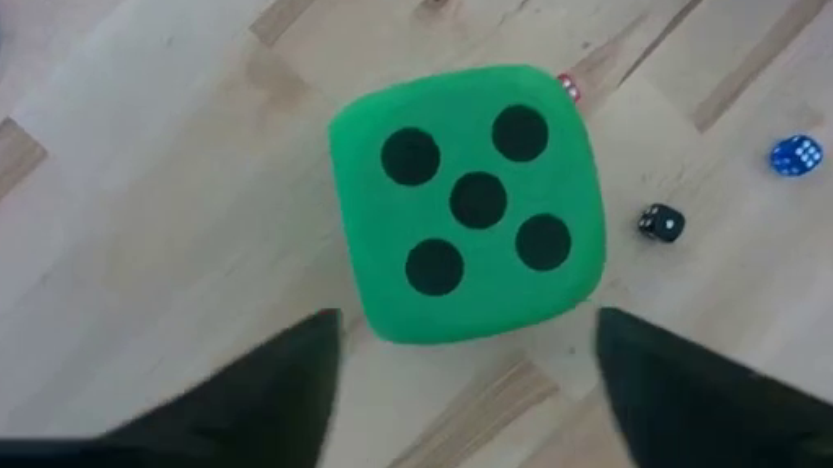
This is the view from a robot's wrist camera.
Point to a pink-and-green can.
not visible
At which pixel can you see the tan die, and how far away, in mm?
tan die not found
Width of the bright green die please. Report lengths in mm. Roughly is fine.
75
